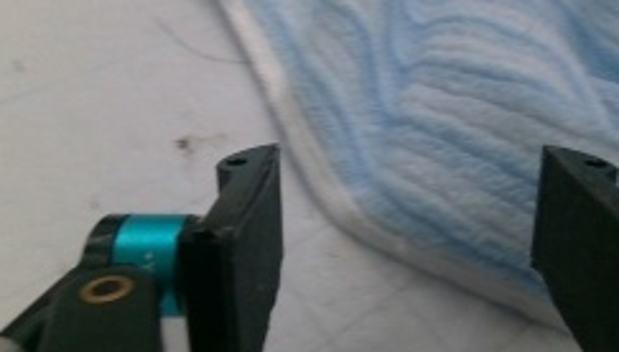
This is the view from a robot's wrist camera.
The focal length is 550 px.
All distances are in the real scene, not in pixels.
The segment joining the point at (278, 348) and the point at (352, 343) has a length of 1.6 cm.
The point at (299, 269) sits 13.2 cm from the camera.
The camera is separated from the point at (291, 34) by 18.4 cm.
When the point at (475, 345) and the point at (582, 302) are compared by distance to the camera, the closer is the point at (582, 302).
